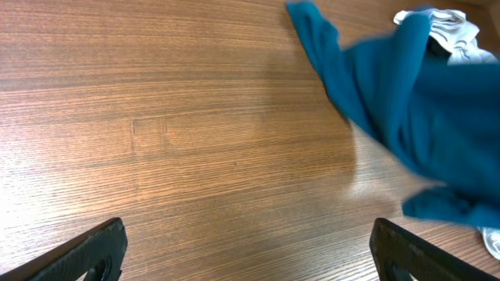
The blue cloth located at (x=423, y=104) is located 12 inches from the end effector's fingertips.
